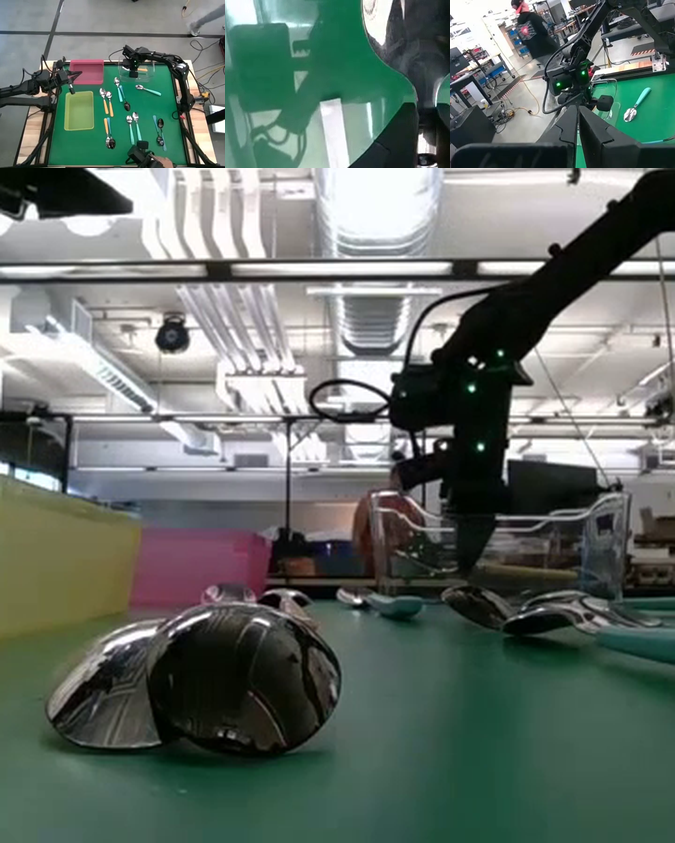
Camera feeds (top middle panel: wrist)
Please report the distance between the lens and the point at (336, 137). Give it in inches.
It's 5.7 in away.

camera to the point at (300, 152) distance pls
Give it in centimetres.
I'd say 14.9 cm.

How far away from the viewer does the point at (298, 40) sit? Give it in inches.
Close to 5.3 in.

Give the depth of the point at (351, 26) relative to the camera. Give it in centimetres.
Looks like 13.2 cm.

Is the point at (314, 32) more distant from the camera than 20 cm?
No

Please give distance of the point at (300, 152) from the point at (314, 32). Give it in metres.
Approximately 0.057 m.

